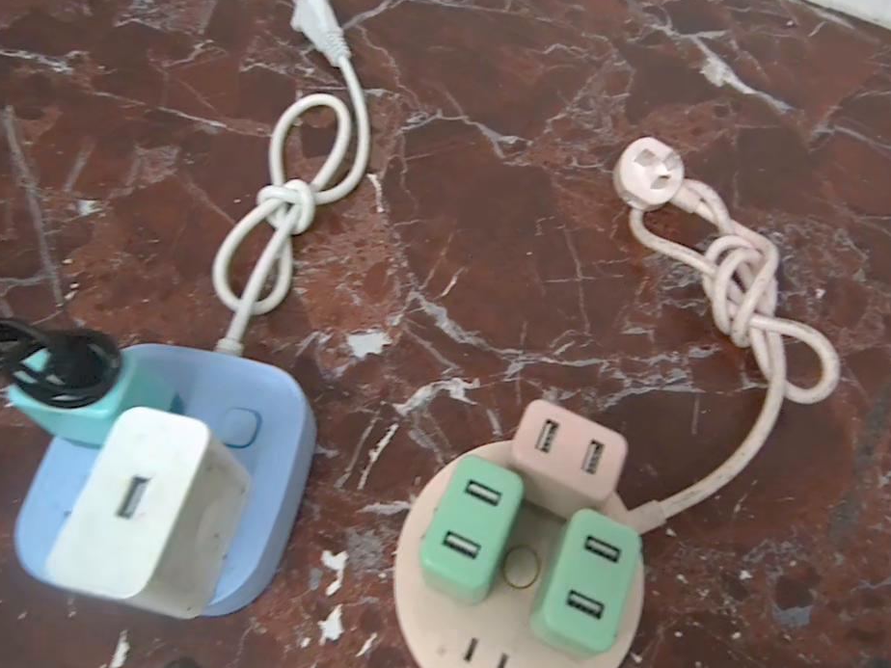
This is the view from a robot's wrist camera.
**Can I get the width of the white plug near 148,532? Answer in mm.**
Close to 53 mm.

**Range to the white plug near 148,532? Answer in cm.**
About 20.7 cm from the camera.

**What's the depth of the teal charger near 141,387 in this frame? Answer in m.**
The teal charger near 141,387 sits about 0.245 m away.

